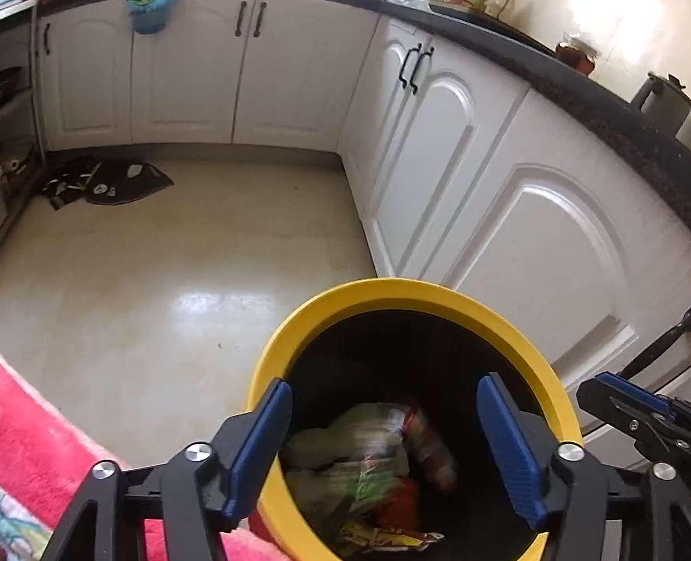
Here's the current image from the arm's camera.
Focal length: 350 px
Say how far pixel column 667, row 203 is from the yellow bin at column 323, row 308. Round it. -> 32 centimetres
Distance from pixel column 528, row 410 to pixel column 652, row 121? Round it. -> 30 centimetres
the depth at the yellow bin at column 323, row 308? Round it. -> 26 centimetres
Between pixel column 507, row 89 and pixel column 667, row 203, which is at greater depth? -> pixel column 507, row 89
